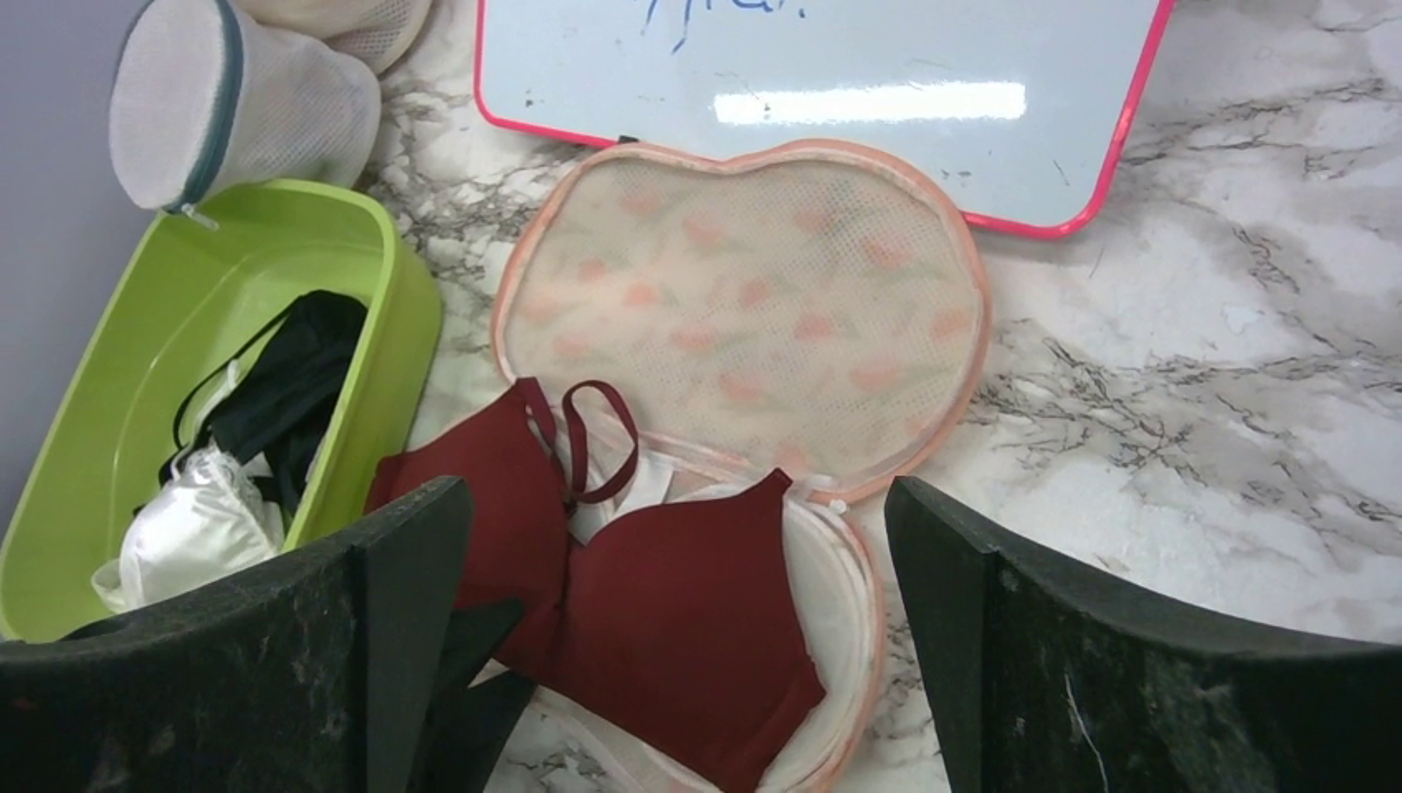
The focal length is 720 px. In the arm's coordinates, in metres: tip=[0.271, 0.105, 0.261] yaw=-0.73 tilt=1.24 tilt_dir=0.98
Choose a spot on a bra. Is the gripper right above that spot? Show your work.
Bra: pixel (658, 631)
Where the gripper would land: (855, 578)
Offset right in the image ≈ -0.098 m
Offset up in the image ≈ -0.023 m
Image right, in the arm's axes = (cos(yaw), sin(yaw)) = (cos(-0.73), sin(-0.73)) = (0.745, -0.667)
Image up, in the arm's axes = (-sin(yaw), cos(yaw)) = (0.667, 0.745)
Move = offset right * image right + offset up * image up = -0.098 * (0.745, -0.667) + (-0.023) * (0.667, 0.745) = (-0.088, 0.048) m
New position = tip + move = (0.271, 0.105) + (-0.088, 0.048) = (0.183, 0.153) m
Length of the move = sqrt((-0.088)^2 + 0.048^2) = 0.100 m
Lined up (within 0.02 m)? 0.100 >= 0.02, so no
